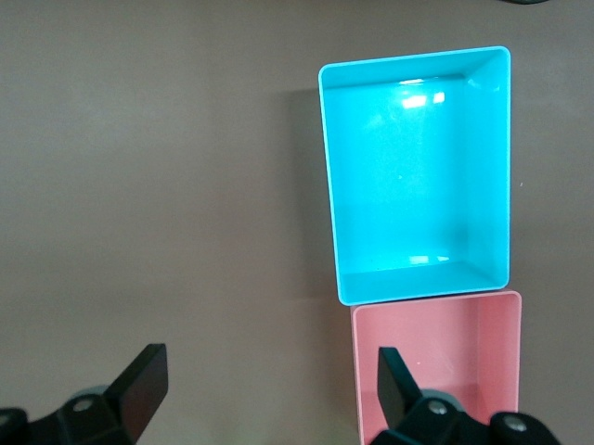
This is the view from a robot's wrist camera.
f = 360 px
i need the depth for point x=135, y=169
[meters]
0.563
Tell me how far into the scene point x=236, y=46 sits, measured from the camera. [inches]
20.9
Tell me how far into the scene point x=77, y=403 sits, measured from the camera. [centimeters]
10.6
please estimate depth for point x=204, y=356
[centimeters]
62.3
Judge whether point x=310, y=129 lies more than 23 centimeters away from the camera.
yes
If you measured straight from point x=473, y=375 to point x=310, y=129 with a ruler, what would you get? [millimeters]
516
